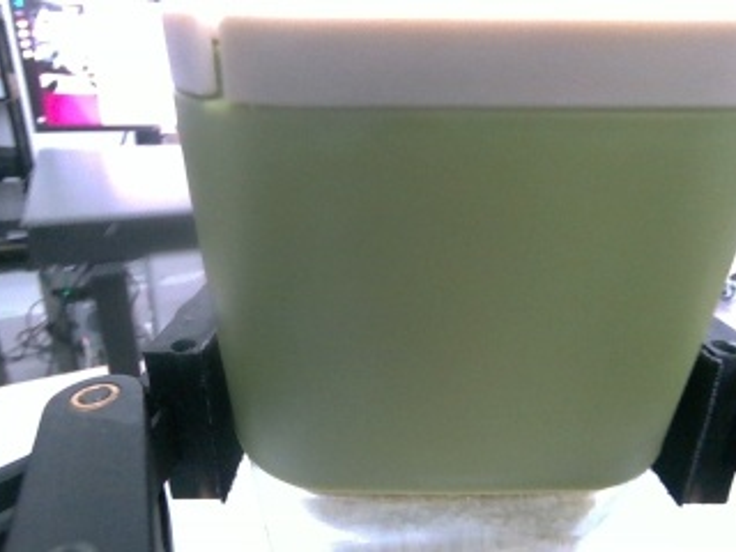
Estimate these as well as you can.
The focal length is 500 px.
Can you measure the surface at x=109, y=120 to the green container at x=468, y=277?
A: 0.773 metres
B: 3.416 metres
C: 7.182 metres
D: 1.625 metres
D
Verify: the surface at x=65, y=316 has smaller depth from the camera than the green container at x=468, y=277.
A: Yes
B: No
B
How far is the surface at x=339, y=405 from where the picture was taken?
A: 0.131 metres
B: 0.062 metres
B
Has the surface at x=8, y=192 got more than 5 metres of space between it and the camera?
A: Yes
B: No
B
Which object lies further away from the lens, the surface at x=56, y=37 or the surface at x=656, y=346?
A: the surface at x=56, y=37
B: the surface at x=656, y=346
A
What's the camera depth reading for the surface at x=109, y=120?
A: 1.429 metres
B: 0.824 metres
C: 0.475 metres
A
